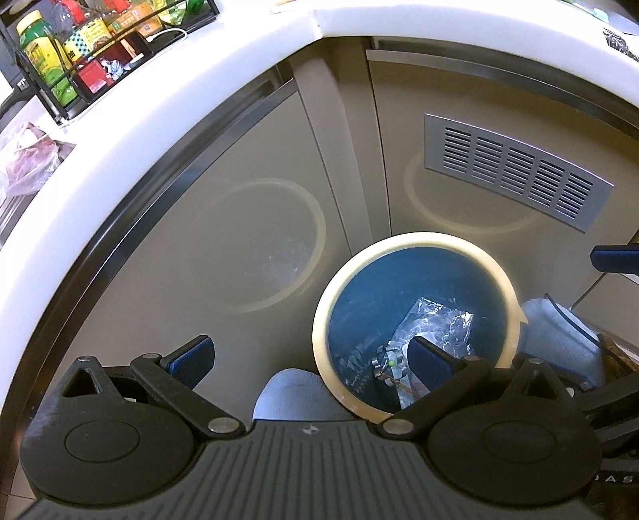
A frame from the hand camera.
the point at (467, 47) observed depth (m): 0.178
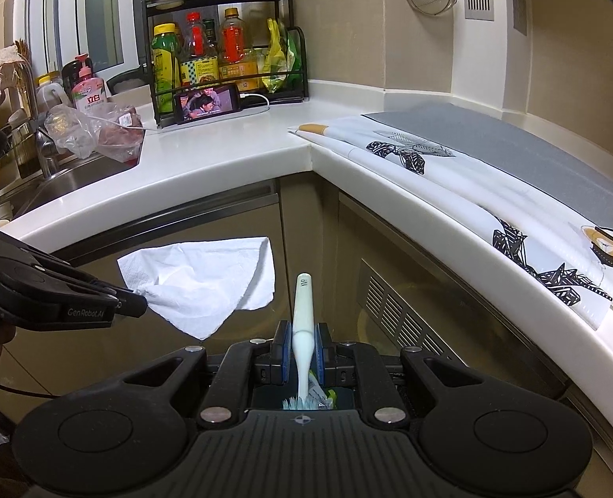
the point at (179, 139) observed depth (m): 0.490
